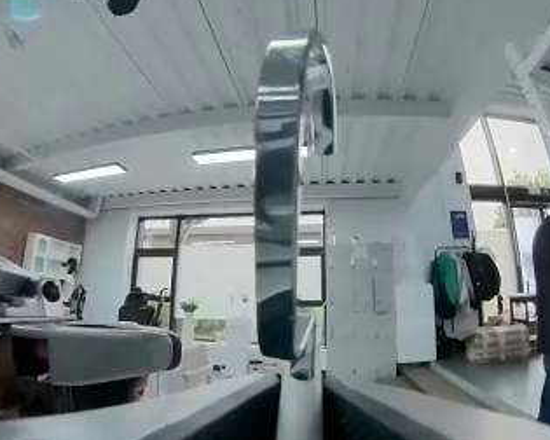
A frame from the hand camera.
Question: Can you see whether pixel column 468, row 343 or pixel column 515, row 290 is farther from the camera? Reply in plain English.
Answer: Pixel column 515, row 290 is more distant.

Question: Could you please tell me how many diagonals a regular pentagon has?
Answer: A regular pentagon has five diagonals.

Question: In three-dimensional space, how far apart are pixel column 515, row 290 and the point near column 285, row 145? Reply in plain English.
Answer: They're about 436 cm apart.

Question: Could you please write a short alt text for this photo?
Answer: A shiny, curved metal piece stands upright close to the camera in a bright, white-ceilinged room.

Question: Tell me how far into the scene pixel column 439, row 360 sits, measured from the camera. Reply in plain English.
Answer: Pixel column 439, row 360 sits about 237 cm away.

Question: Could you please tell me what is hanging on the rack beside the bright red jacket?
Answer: There's no bright red jacket; the rack holds green, black and pale clothes.

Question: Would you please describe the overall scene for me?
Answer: This is a low view of a bright indoor space with a white ribbed ceiling, strip lights and large windows. A shiny curved metal piece rises in the middle of the foreground, between dark-sided surfaces at the bottom edge. Farther back there are pale cabinets, a plant and clothes hanging on a rack, and part of a person in dark clothing is at the right edge.

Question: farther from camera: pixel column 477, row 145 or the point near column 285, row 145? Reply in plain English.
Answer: pixel column 477, row 145

